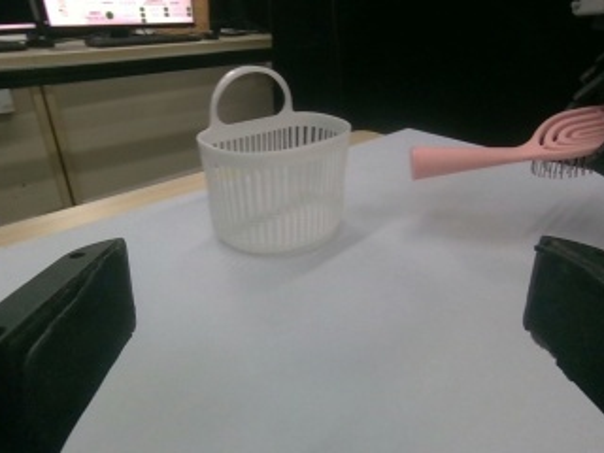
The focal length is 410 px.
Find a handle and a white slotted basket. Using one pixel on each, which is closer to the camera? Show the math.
Handle: pixel (246, 70), depth ≈ 35.2 cm
White slotted basket: pixel (274, 157), depth ≈ 29.9 cm
Comparison: 29.9 < 35.2
Answer: white slotted basket
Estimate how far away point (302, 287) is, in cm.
31.0
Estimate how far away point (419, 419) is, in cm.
21.2
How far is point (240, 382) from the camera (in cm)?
23.3
